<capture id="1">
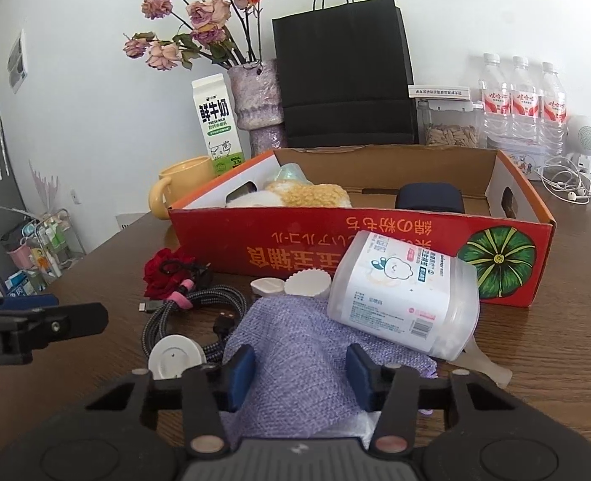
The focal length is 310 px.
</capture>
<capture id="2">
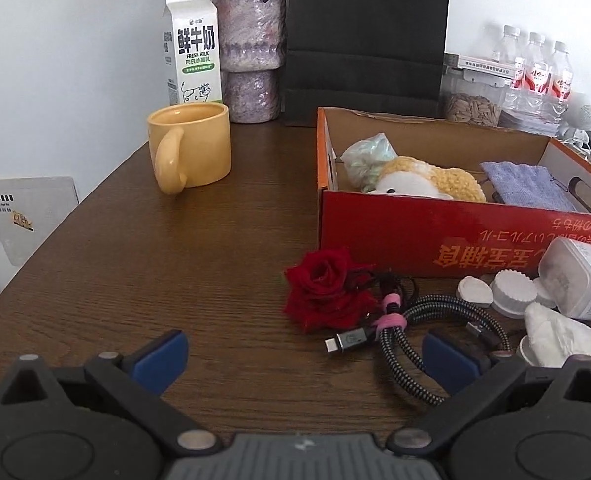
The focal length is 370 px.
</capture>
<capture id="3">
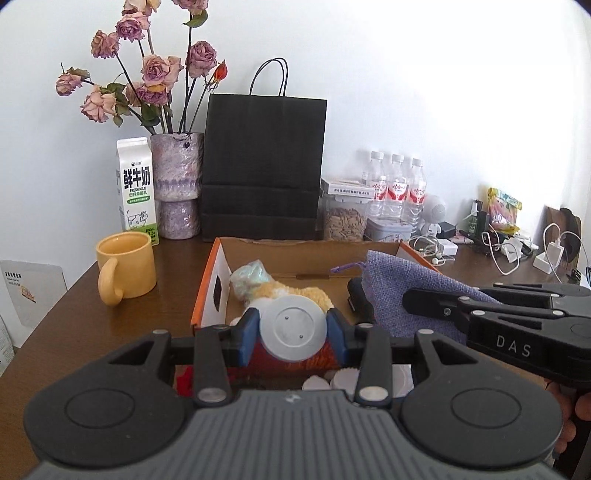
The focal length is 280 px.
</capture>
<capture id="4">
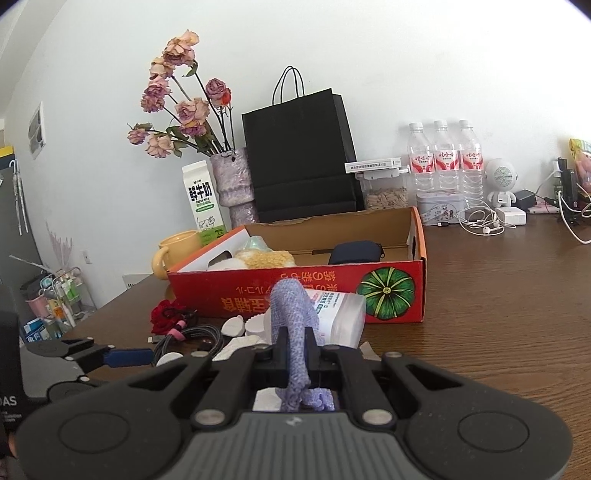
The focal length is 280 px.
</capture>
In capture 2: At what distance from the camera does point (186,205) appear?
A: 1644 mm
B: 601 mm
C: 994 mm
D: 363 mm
D: 363 mm
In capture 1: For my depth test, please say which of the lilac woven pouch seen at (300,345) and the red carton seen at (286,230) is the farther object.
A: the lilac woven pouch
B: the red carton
B: the red carton
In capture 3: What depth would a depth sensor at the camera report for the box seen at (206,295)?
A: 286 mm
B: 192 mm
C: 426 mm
A: 286 mm
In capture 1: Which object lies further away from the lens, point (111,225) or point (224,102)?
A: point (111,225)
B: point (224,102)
A: point (111,225)
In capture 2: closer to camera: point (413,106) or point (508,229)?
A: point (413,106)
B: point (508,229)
B: point (508,229)
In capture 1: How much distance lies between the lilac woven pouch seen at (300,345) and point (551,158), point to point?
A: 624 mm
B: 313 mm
A: 624 mm
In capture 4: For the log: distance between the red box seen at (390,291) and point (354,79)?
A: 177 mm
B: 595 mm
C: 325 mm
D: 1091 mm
B: 595 mm
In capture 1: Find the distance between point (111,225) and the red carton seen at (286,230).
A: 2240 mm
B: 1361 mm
B: 1361 mm
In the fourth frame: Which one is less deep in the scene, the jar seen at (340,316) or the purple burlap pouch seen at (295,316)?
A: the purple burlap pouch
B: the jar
A: the purple burlap pouch
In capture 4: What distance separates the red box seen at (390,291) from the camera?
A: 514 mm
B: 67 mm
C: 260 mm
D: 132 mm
C: 260 mm
